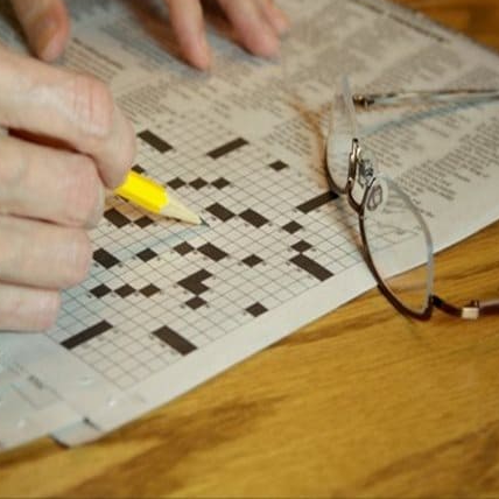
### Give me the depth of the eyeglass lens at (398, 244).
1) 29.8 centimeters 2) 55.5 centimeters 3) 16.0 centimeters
2

